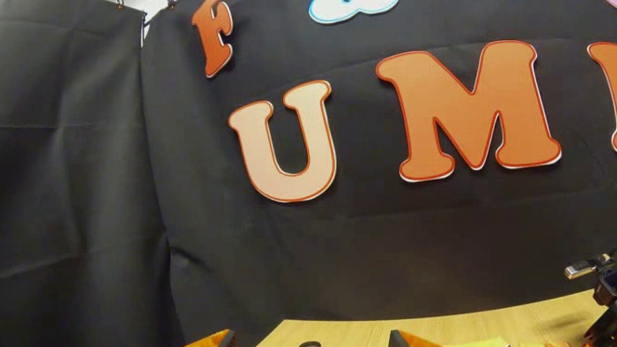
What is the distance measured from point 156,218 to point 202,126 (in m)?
0.367

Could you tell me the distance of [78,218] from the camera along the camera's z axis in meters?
0.652

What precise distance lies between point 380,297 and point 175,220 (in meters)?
0.669

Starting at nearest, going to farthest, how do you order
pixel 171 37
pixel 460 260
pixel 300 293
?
1. pixel 460 260
2. pixel 300 293
3. pixel 171 37

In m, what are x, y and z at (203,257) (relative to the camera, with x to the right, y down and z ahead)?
(-0.324, 0.284, 0.836)

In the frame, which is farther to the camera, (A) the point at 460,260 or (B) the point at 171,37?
(B) the point at 171,37

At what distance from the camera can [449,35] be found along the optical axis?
56.6 centimetres

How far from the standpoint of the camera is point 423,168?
621mm

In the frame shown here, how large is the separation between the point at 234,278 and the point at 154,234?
0.311 meters

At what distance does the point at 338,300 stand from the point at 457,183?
47.2 centimetres

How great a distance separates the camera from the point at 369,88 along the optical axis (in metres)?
0.652

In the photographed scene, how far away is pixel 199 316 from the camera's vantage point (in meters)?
0.814

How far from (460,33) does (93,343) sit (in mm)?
1325

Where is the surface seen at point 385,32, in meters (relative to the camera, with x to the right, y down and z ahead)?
(0.180, -0.388, 0.622)

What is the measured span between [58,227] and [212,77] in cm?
68.6

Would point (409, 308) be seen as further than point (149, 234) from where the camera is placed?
No

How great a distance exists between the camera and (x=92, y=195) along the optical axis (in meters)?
0.708

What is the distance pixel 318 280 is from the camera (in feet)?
2.509

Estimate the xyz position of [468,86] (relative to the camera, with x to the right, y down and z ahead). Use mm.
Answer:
(349, -226, 566)

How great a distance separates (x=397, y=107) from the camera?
63.4 cm

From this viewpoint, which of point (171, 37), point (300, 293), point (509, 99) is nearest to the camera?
point (509, 99)

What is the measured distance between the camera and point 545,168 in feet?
1.707
